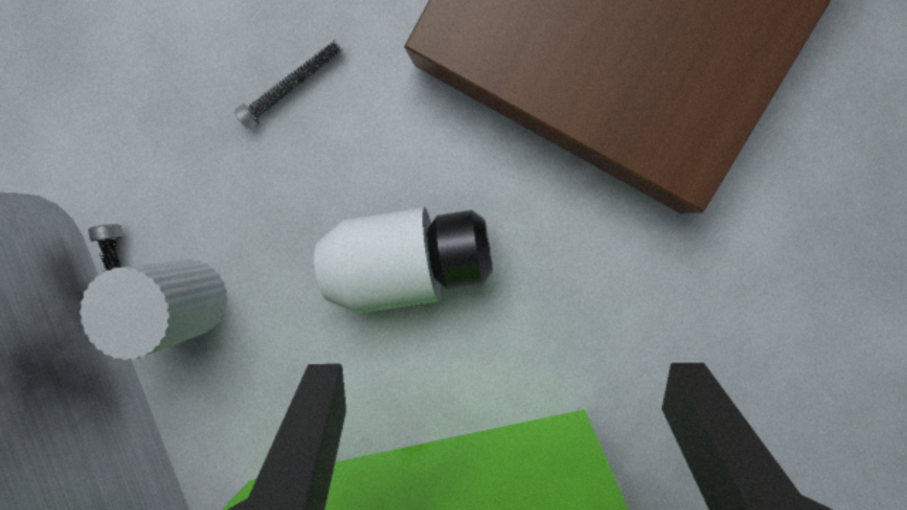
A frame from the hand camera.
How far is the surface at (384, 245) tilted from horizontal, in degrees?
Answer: 20
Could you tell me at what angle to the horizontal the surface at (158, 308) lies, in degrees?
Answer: 1
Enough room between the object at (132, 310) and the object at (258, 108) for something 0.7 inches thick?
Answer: Yes
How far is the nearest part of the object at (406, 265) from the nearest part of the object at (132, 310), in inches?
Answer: 1.2
